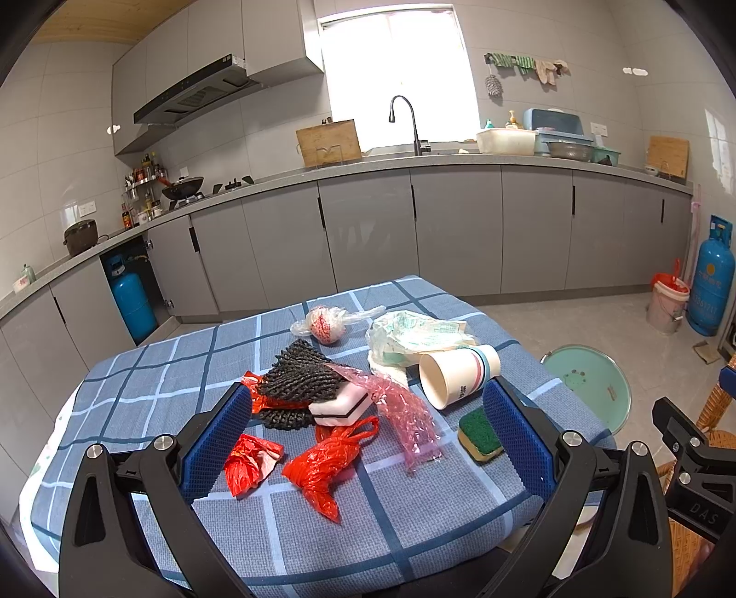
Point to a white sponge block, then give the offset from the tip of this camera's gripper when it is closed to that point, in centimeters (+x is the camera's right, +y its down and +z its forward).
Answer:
(340,406), offset (-2.5, 7.3, 14.8)

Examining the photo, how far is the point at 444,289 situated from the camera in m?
1.384

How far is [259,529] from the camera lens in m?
0.193

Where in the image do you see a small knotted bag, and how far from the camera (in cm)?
[324, 322], 44.6 cm

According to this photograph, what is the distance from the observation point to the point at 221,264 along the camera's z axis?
1477 mm

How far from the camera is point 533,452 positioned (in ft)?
0.210

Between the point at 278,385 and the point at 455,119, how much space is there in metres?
1.806

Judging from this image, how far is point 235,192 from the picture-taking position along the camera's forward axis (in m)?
1.262

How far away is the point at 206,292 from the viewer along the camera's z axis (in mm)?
1576

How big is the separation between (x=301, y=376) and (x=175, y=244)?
1630 mm

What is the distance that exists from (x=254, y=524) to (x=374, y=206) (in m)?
1.233

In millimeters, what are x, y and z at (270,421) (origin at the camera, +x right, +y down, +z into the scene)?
(-114, 143, 310)

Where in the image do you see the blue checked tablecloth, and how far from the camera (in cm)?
[152,395], 38.1 cm

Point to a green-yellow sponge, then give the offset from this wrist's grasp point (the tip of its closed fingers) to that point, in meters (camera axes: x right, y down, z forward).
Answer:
[478,435], offset (0.112, 0.095, 0.111)

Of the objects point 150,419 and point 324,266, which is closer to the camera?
point 150,419

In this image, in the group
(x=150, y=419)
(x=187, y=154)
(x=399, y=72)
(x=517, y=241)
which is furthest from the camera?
(x=187, y=154)

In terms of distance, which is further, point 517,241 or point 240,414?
point 517,241

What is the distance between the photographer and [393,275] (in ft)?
4.547

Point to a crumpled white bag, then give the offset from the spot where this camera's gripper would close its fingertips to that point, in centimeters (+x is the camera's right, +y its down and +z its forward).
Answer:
(414,335), offset (6.8, 1.0, 25.2)

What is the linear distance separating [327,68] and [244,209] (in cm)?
110.4

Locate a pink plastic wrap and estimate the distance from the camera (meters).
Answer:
[405,414], 0.265 meters

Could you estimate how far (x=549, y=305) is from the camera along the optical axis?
1.302 m

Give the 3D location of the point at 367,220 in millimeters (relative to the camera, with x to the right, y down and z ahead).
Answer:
(11, -377, 1271)
